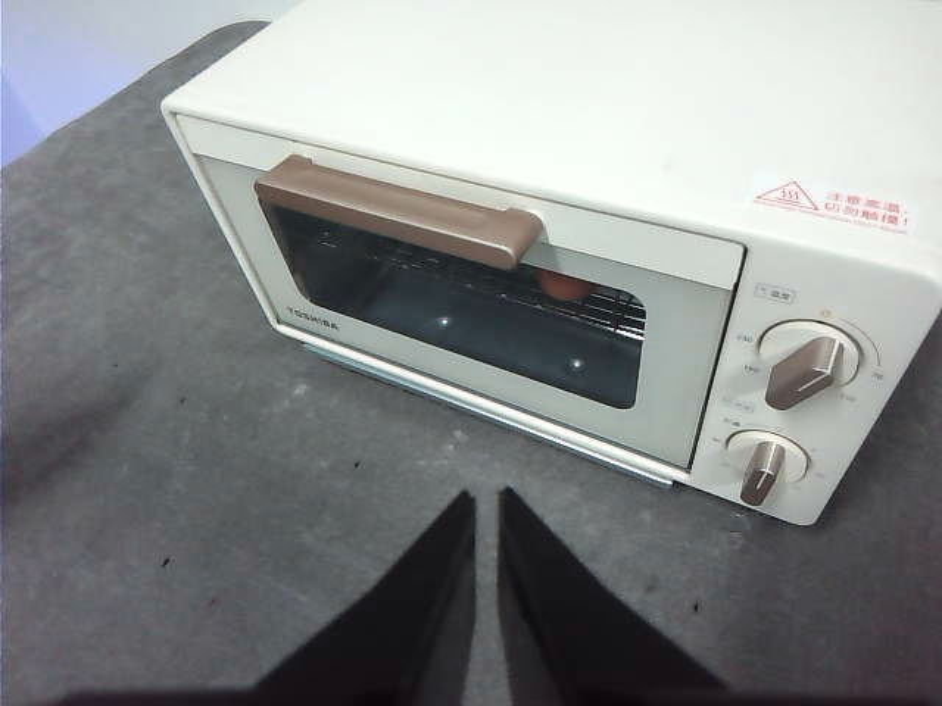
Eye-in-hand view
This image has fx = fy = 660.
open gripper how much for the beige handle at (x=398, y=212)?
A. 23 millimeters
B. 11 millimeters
A.
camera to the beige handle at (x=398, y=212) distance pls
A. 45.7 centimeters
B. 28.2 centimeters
B.
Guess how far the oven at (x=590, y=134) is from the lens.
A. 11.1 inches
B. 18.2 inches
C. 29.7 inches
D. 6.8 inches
A.
